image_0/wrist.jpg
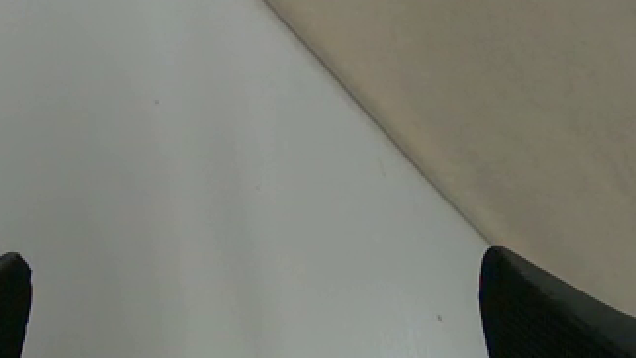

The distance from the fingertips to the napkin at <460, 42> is 16.5 inches.
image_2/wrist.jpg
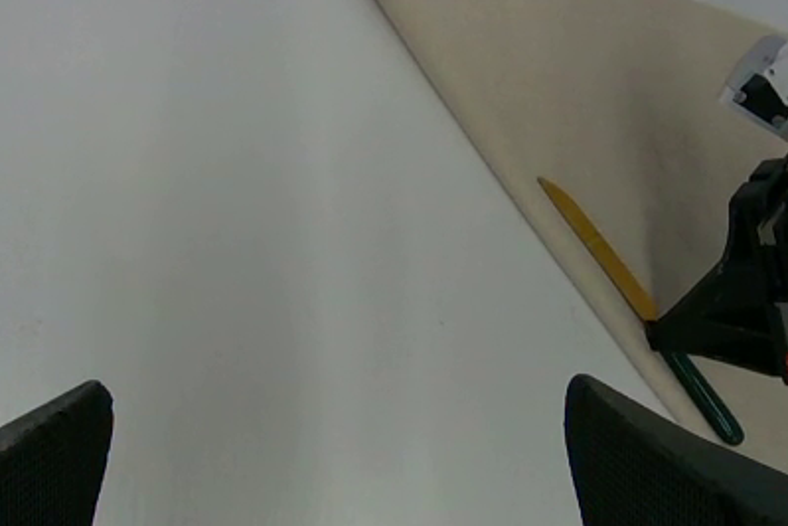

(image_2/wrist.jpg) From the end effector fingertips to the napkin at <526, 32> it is 15.7 inches.
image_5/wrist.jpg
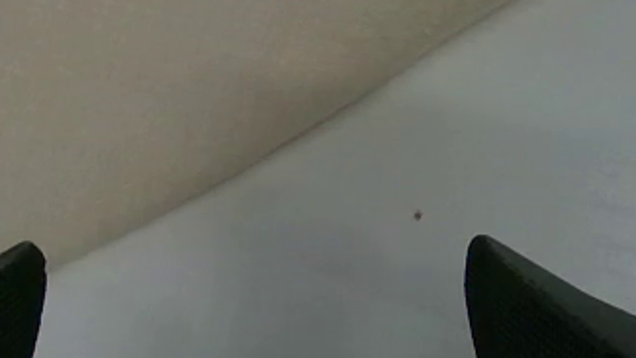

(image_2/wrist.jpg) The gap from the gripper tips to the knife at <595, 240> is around 13.9 inches.
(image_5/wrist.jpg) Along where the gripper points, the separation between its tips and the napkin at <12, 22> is 4.8 inches.
